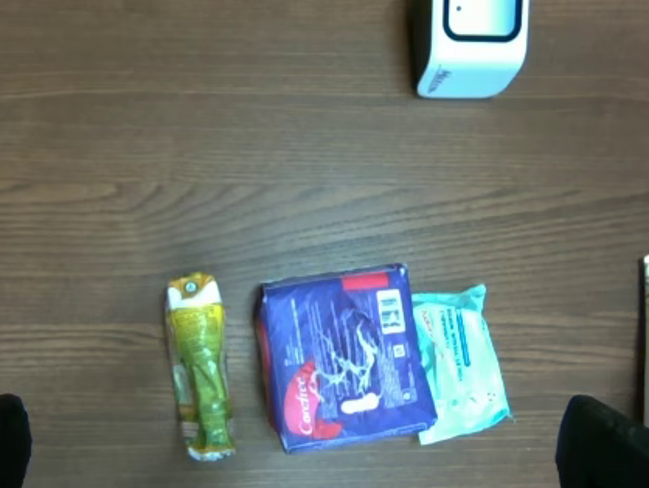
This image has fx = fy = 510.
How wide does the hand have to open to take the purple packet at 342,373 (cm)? approximately 11.9 cm
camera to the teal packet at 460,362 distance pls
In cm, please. approximately 41.5 cm
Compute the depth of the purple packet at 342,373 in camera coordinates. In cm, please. approximately 37.6 cm
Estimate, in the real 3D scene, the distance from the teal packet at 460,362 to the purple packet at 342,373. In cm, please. approximately 10.9 cm
